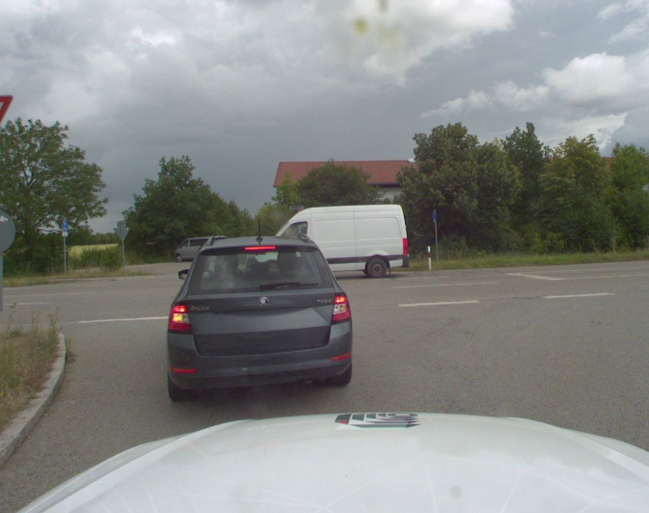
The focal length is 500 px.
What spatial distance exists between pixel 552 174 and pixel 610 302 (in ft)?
78.4

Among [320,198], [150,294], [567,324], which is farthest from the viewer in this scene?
[320,198]

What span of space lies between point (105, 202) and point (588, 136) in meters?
29.6

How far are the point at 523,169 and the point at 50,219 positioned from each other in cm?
3108

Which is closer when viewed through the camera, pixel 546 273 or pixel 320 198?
pixel 546 273

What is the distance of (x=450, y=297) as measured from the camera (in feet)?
35.1

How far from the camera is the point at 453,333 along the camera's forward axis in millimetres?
7149

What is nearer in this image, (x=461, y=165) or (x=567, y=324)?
(x=567, y=324)

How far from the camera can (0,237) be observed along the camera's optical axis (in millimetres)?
28793

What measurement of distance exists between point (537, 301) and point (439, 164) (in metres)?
21.2

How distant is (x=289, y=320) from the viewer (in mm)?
4194

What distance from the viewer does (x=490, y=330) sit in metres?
7.18

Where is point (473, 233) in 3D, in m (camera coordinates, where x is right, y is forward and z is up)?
(9.61, 31.20, 1.46)

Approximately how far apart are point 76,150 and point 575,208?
30.3 metres

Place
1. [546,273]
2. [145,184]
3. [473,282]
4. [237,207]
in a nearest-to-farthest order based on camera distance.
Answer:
[473,282] → [546,273] → [145,184] → [237,207]

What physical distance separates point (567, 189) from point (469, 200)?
24.5 feet

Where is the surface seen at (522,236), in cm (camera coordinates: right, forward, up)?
(1368, 3332, 138)

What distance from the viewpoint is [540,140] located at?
37.8 meters

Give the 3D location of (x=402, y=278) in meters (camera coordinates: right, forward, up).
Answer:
(2.74, 17.10, -0.72)

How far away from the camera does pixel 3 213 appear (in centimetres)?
2665

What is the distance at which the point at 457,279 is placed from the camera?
15.8m

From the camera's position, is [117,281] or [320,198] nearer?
[117,281]

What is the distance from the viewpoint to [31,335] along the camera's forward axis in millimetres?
7423
